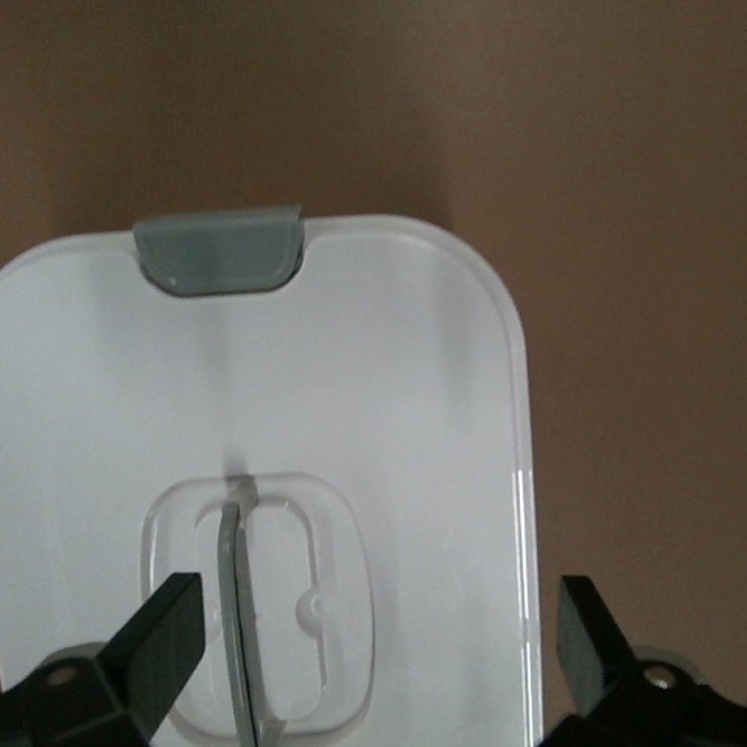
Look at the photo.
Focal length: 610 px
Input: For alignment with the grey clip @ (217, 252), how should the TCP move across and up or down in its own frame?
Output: left: 6.7 cm and up: 10.5 cm
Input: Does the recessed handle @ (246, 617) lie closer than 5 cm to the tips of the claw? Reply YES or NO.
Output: NO
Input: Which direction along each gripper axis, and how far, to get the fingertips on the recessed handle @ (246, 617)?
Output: left: 6.2 cm, down: 4.5 cm and forward: 8.5 cm
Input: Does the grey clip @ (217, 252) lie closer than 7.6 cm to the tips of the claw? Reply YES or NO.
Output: NO
